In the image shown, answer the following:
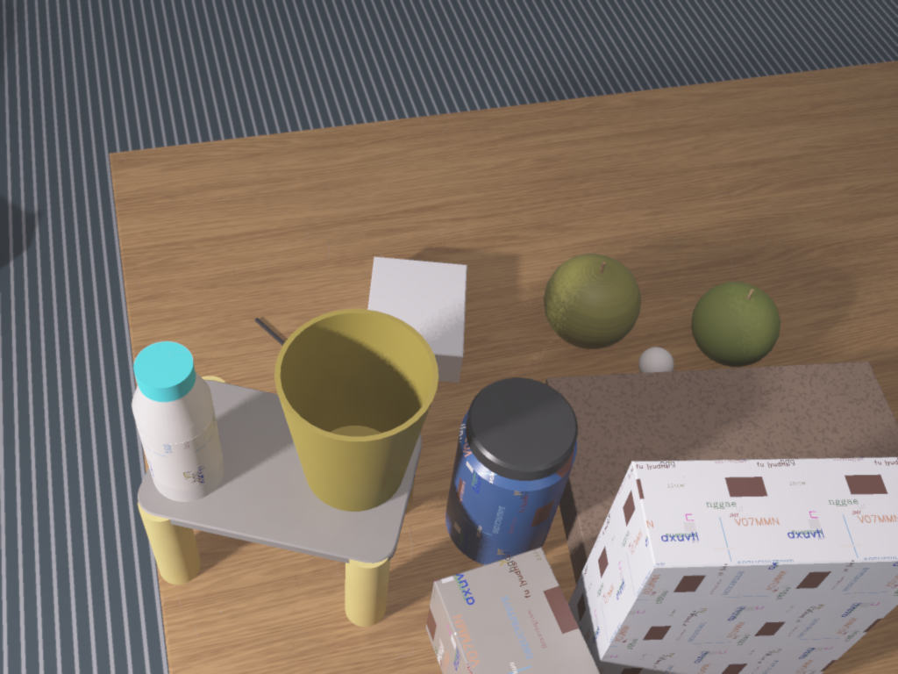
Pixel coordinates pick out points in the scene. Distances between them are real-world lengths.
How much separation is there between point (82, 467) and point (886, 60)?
6.621 feet

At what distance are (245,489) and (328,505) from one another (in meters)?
0.051

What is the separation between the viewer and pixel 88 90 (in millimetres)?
2069

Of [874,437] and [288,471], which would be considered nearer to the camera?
[288,471]

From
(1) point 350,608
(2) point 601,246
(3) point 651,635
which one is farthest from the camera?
(2) point 601,246

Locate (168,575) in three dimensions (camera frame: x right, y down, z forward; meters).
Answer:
(-0.180, 0.153, 0.640)

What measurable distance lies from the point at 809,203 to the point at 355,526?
57.2cm

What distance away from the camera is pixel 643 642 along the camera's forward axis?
553mm

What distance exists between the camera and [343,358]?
583mm

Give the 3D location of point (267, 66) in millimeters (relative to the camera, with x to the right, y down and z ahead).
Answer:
(-397, -590, 2168)

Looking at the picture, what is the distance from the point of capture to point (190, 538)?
620 mm

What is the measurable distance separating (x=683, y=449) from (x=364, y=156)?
40.8 cm

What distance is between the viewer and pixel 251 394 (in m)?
0.640

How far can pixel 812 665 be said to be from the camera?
0.604 metres

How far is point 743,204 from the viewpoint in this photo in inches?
36.31

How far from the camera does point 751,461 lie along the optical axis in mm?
515

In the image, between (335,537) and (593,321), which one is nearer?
(335,537)
